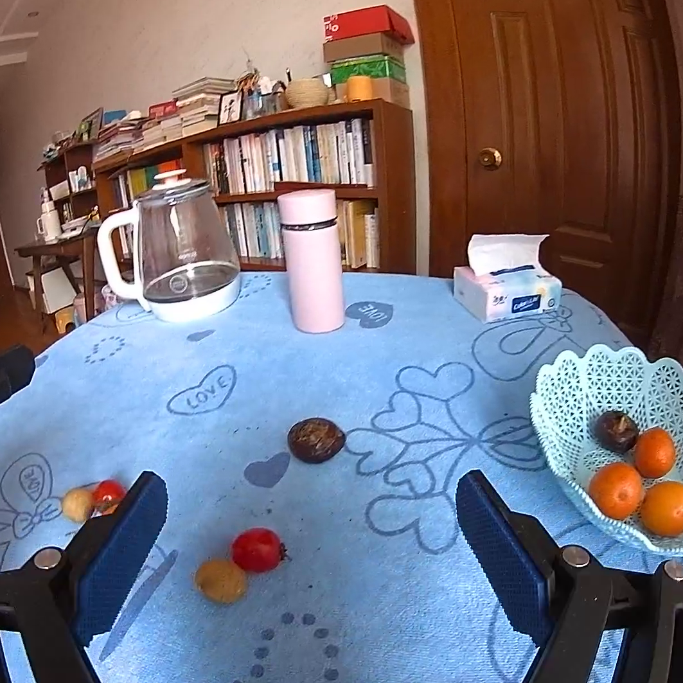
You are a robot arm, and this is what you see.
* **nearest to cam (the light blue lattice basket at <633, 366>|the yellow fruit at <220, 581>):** yellow fruit
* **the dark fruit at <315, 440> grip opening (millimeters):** 38
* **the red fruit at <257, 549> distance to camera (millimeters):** 201
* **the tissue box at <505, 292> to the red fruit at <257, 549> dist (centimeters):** 40.1
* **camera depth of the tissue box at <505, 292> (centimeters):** 43.1
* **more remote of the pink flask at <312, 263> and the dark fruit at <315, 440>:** pink flask
